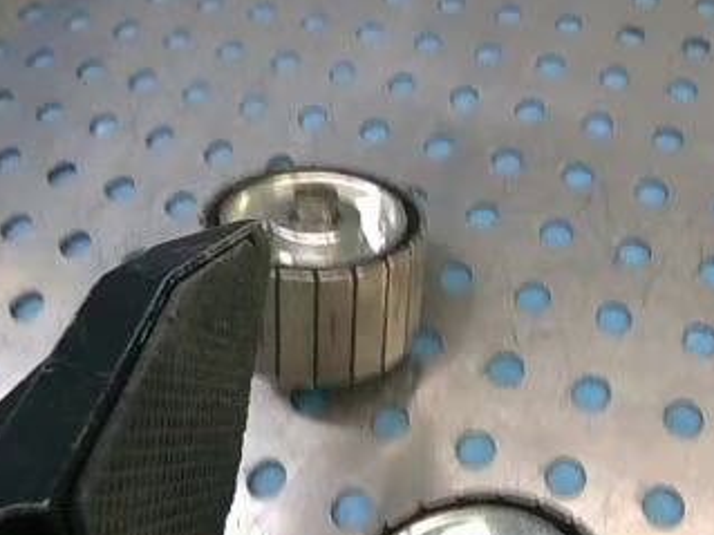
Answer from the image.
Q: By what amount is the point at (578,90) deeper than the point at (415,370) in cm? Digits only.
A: 3.3
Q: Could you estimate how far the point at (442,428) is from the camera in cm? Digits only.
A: 15.0
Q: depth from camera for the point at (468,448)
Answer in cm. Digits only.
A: 14.8
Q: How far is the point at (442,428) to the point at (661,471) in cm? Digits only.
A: 3.6
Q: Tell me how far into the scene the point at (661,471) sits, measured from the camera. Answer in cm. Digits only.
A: 13.9
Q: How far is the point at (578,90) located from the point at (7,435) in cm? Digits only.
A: 15.1
